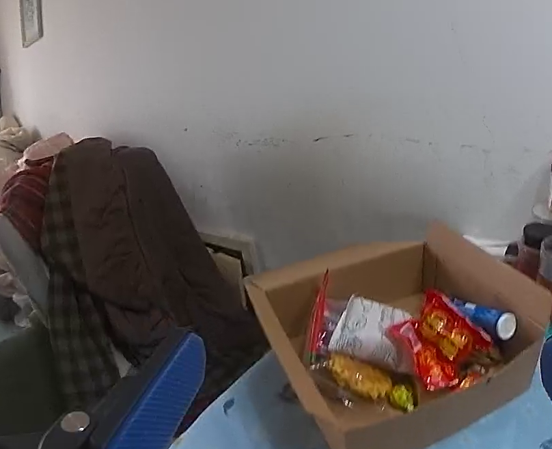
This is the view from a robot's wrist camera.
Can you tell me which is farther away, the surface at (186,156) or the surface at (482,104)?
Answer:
The surface at (186,156)
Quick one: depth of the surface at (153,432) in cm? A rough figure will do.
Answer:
9 cm
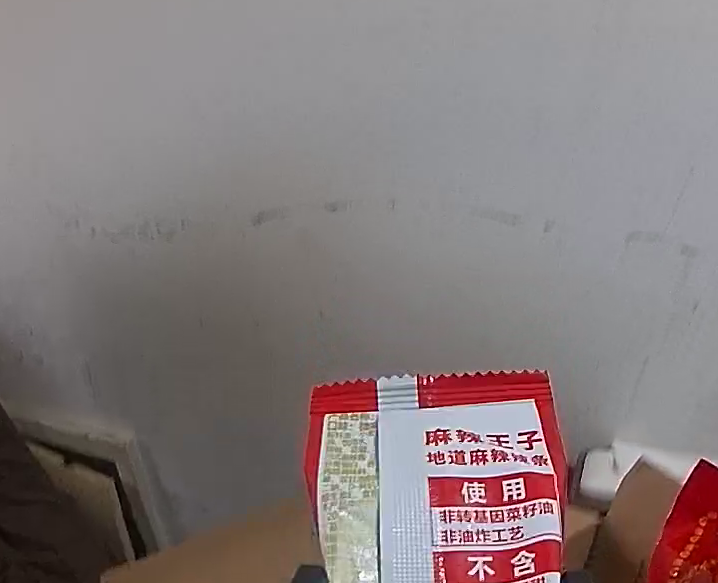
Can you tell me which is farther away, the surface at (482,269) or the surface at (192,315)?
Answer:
The surface at (192,315)
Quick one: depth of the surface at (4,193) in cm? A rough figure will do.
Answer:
68 cm
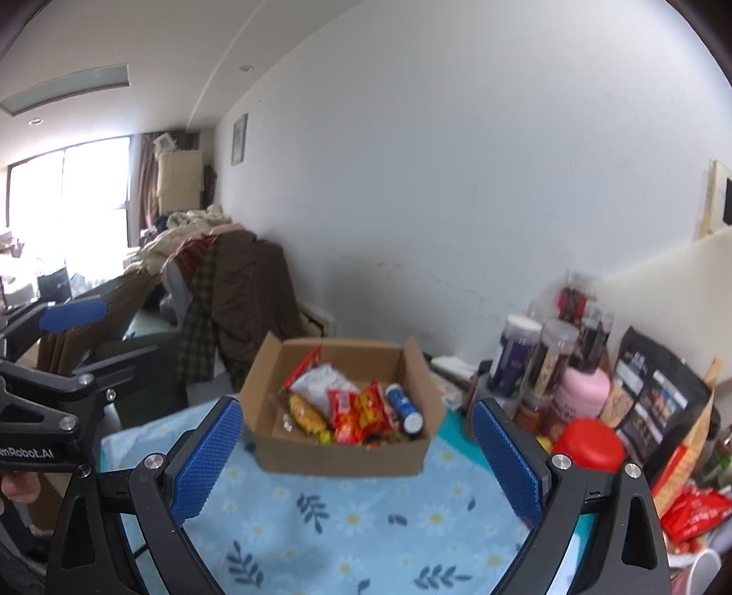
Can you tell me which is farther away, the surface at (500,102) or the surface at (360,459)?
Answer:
The surface at (500,102)
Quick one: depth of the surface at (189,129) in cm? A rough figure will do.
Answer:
238 cm
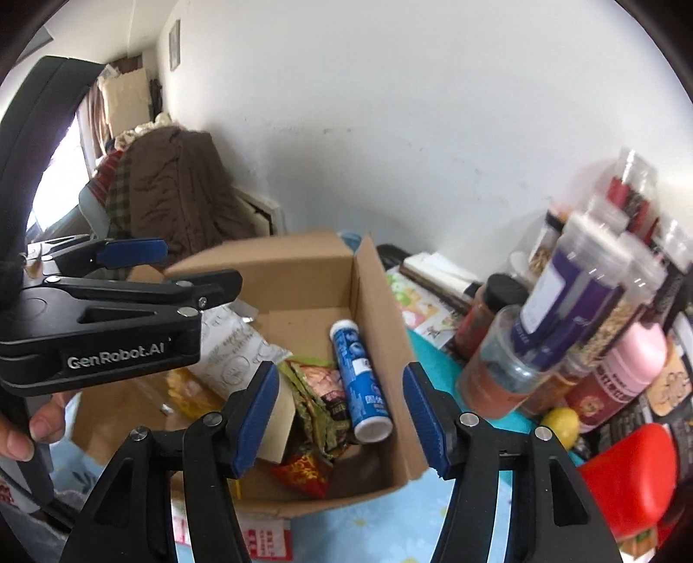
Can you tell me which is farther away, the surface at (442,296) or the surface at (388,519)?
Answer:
The surface at (442,296)
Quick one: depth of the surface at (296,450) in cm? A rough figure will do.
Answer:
20 cm
